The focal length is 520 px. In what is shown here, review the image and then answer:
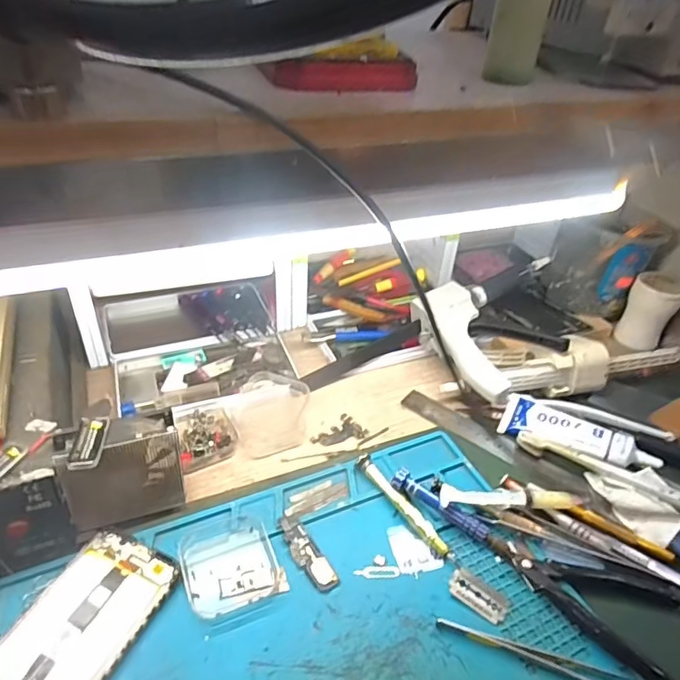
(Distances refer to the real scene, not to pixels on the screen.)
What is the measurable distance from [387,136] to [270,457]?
0.980 ft

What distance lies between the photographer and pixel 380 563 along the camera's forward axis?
1.295 ft

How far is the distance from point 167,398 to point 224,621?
0.753ft

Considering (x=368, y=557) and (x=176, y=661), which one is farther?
(x=368, y=557)

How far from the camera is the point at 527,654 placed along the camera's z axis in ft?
1.139

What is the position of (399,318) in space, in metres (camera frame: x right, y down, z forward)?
(0.072, -0.027, 0.638)

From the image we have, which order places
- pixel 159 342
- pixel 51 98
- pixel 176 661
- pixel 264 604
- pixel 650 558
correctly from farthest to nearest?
pixel 159 342, pixel 650 558, pixel 264 604, pixel 176 661, pixel 51 98

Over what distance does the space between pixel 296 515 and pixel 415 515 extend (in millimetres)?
95

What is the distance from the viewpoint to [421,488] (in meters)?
0.430

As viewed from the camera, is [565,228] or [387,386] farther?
[565,228]

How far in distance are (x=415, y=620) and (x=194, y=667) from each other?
0.487 feet

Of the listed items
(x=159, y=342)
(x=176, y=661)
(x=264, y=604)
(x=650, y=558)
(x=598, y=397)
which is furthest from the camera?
(x=159, y=342)

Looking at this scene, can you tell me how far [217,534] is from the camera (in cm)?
40.3

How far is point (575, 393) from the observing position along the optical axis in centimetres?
55.6

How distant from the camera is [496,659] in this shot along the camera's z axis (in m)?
0.349

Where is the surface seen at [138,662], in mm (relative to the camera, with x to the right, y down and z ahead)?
(-127, 203, 328)

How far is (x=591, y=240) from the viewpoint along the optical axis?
624 mm

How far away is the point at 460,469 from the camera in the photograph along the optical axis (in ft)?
1.536

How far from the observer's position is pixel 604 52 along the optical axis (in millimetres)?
431

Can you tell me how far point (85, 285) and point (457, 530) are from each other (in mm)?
400

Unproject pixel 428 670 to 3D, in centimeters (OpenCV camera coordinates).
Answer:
(5.7, 21.4, 33.8)

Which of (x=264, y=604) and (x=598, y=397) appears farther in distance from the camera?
(x=598, y=397)

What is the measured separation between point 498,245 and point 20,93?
730mm
